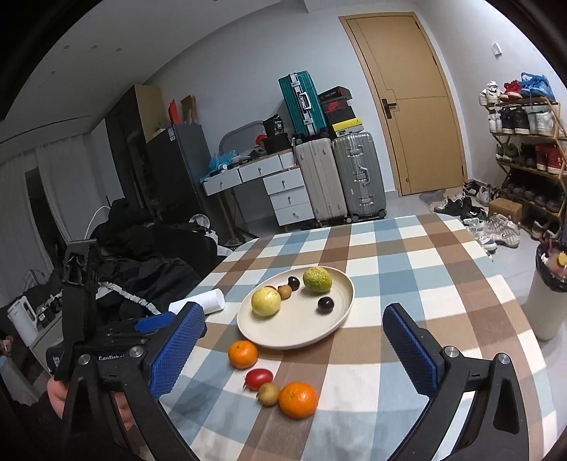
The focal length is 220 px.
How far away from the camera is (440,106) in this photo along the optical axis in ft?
5.078

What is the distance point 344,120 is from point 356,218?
86.9cm

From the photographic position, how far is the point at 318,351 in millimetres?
266

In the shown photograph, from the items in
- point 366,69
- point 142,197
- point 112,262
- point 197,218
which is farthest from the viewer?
point 142,197

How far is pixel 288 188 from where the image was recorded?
1.856 m

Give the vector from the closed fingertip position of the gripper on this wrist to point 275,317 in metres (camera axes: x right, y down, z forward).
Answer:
(-0.031, 0.084, 0.222)

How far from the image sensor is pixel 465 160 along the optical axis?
1712mm

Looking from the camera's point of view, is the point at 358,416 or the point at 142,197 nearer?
the point at 358,416

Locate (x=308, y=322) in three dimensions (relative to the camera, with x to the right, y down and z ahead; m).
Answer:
(0.022, 0.117, 0.321)

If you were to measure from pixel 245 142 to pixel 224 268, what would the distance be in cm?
198.3

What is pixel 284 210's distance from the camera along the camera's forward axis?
77.42 inches

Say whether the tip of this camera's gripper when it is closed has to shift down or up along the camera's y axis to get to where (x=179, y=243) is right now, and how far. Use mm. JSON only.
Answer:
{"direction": "up", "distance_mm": 47}

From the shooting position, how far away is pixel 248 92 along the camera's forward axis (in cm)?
191.3

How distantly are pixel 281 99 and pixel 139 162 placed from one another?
6.195 feet

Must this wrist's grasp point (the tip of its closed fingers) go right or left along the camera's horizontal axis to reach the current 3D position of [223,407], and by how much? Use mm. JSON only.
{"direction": "left", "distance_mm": 91}

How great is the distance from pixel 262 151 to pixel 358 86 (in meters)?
1.211

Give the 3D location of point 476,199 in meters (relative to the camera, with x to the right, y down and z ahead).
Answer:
(1.611, -0.412, 1.386)

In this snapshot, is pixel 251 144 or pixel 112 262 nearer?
pixel 112 262

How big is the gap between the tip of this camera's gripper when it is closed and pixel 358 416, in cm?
15.6

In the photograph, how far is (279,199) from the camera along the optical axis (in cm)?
192.5

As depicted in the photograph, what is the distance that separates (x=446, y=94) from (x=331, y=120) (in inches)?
55.98

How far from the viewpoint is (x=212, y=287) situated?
52.3 centimetres

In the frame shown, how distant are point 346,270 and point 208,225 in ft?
3.108

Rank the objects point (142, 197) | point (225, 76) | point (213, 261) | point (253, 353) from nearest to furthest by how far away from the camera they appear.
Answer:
point (253, 353) < point (213, 261) < point (225, 76) < point (142, 197)

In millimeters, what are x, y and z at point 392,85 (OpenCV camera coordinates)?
(1009, -1627, 1596)

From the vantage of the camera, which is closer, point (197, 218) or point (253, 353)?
point (253, 353)

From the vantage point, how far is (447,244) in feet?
1.239
